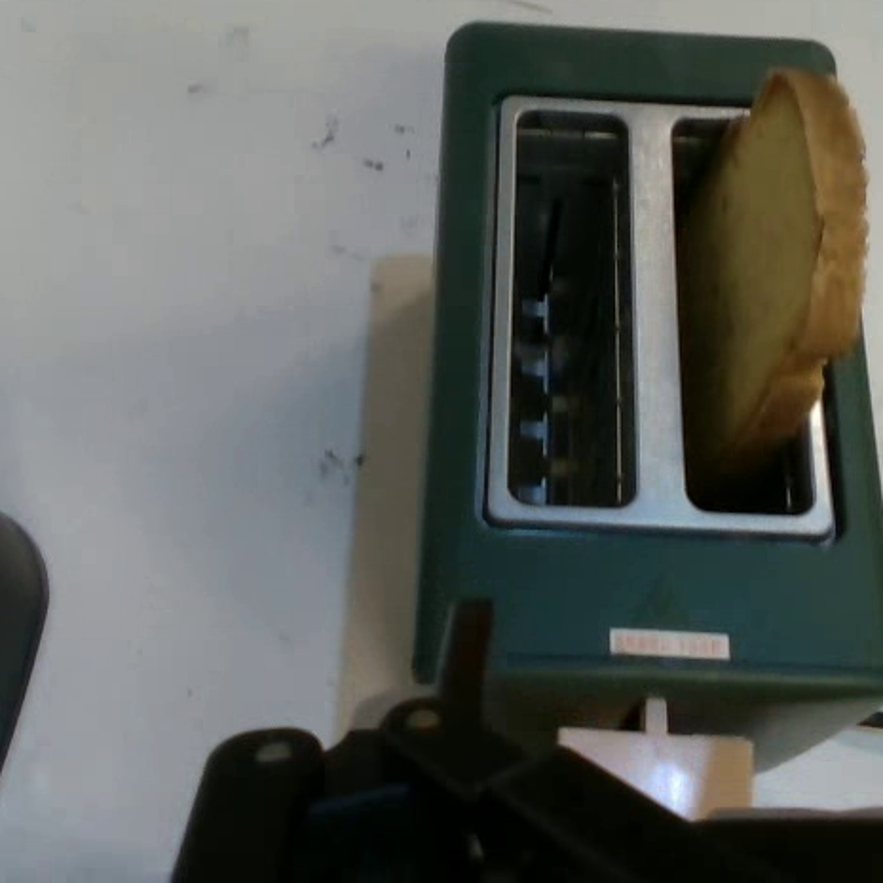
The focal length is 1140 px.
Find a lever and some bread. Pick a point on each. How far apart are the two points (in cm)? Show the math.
Lever: at (663, 766), depth ≈ 29.1 cm
Bread: at (785, 257), depth ≈ 30.5 cm
Difference in the image plane ≈ 13.5 cm
Depth difference = 30.5 − 29.1 = 1.4 cm
Total distance = √(difference in the image plane² + depth difference²) = √(13.5² + 1.4²) = 13.6 cm
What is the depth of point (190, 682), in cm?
43.0
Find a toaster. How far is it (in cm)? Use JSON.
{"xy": [502, 352], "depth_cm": 31.4}
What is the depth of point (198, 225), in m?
0.51
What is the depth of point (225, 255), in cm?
50.8
